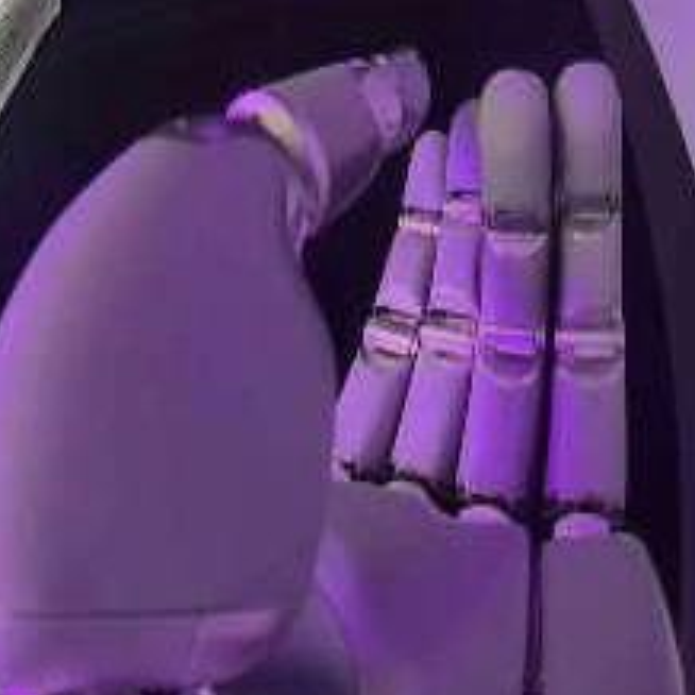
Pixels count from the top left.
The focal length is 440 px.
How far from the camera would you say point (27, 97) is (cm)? 103.6
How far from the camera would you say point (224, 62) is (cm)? 83.8
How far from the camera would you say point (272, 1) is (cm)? 85.3
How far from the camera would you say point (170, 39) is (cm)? 90.7
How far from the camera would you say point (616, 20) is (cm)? 30.6
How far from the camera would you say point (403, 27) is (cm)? 74.6
